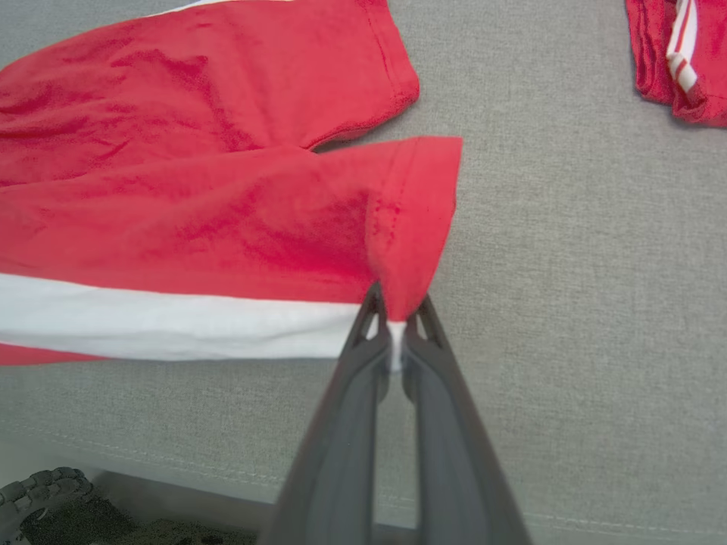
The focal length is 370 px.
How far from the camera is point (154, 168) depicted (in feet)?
0.752

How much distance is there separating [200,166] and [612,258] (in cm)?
24.5

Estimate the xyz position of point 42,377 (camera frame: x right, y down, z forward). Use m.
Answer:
(-0.204, 0.067, 0.247)

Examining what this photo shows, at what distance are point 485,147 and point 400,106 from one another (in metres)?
0.061

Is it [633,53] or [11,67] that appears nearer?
[633,53]

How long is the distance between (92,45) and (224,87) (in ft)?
0.371

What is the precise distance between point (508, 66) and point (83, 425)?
35.7 cm

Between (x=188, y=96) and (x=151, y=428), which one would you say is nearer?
(x=151, y=428)

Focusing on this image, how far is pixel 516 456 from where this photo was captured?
188 mm

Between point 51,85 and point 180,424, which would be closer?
point 180,424

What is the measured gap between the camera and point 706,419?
0.176 meters

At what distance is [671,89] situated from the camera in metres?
0.214

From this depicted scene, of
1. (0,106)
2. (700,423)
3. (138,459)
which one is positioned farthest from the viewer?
(0,106)

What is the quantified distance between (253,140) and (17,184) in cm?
15.7

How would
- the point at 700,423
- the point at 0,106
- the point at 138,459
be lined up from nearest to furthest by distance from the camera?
the point at 700,423 → the point at 138,459 → the point at 0,106

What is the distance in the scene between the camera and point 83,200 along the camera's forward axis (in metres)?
0.234

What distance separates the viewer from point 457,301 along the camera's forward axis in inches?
8.21

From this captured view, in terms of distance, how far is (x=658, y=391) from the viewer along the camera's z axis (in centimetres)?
18.3

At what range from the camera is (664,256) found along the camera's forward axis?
0.649ft

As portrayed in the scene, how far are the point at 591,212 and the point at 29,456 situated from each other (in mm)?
377

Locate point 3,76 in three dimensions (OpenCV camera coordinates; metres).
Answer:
(-0.248, -0.135, 0.262)

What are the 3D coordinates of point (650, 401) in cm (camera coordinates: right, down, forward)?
(15.4, 7.0, 18.2)

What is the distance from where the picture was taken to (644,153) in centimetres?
21.4
